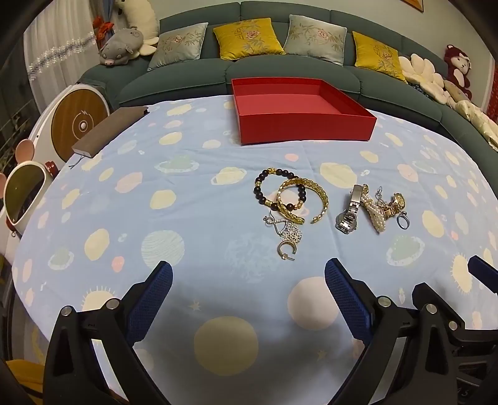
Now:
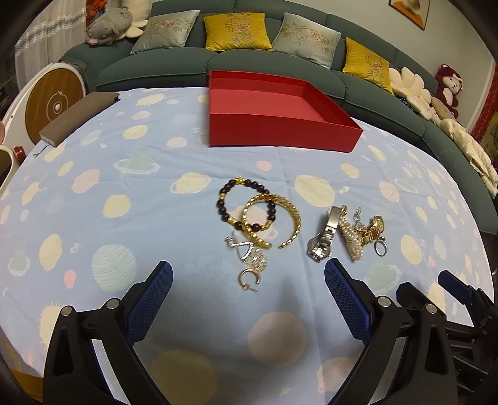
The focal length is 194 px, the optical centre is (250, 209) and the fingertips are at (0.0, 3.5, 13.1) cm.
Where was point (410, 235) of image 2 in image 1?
[431, 211]
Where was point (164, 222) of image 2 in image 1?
[208, 209]
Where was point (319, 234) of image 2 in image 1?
[345, 210]
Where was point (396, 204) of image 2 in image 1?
[416, 183]
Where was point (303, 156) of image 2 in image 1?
[325, 147]
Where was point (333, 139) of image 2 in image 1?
[351, 129]
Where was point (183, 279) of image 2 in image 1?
[228, 253]
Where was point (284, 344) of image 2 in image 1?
[319, 308]
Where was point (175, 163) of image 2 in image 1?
[212, 161]
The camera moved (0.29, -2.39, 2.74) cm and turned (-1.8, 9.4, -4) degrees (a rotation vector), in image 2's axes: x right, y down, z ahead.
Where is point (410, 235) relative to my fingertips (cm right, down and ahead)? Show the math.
Match in image 1: (431, 211)
Lens distortion: too large to triangulate
Depth ≈ 20.5 cm
Right of the camera ≈ 23.1 cm
Down from the camera ≈ 3.8 cm
From the fingertips = (right, down, depth) − fingertips = (23.1, 3.8, 20.5) − (0.0, 3.5, 13.1) = (23.1, 0.3, 7.4) cm
Is that point where the fingertips would close? no
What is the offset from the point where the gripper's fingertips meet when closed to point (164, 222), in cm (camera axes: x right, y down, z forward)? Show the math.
Match in image 1: (208, 209)
Lens distortion: too large to triangulate
Depth ≈ 17.1 cm
Right of the camera ≈ -8.1 cm
Down from the camera ≈ 1.3 cm
From the fingertips = (right, down, depth) − fingertips = (-8.1, 1.3, 17.1) − (0.0, 3.5, 13.1) = (-8.1, -2.2, 4.0) cm
Is that point where the fingertips would close? no
